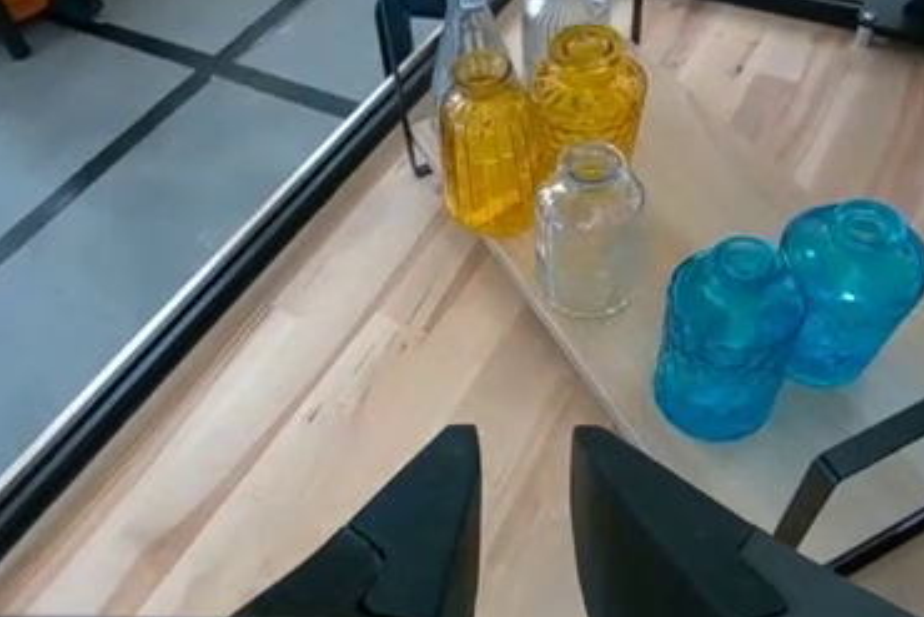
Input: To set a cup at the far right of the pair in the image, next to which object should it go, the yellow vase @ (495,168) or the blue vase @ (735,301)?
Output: The blue vase.
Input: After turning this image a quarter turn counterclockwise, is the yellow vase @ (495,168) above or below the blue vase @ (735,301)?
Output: Below.
